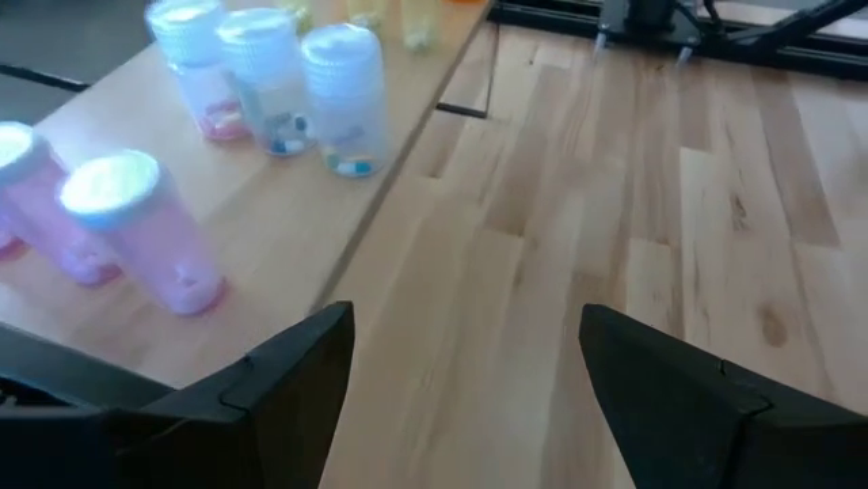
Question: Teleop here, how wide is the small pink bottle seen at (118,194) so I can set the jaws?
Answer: 2.6 cm

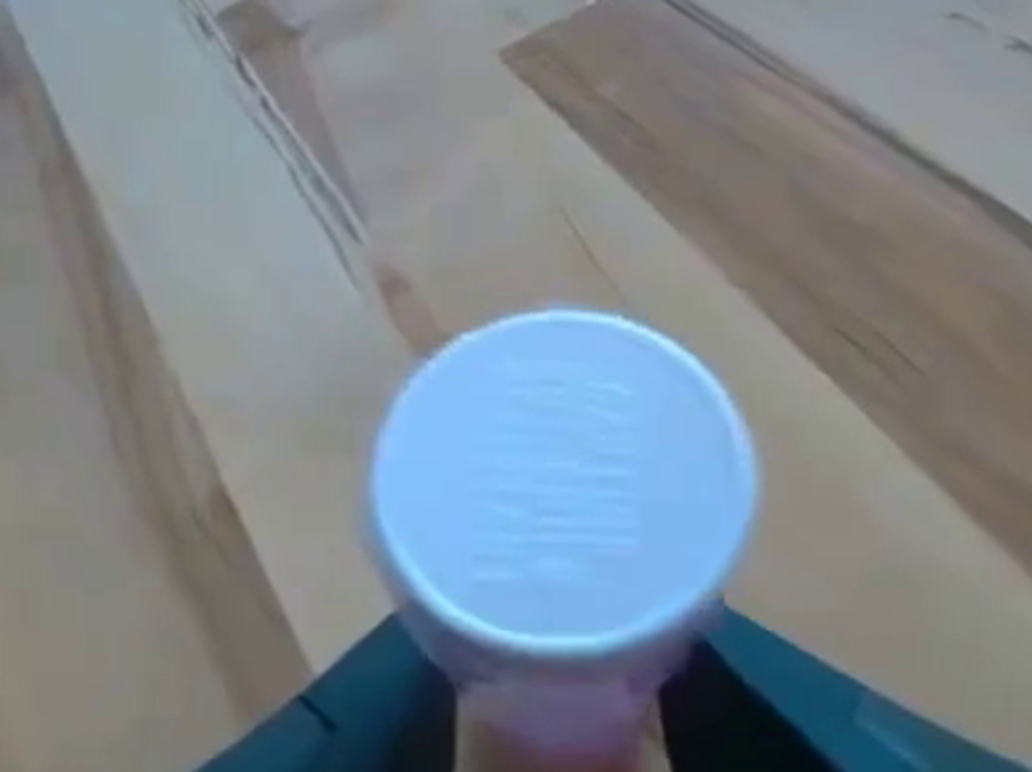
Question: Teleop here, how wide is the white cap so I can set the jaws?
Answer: 2.8 cm

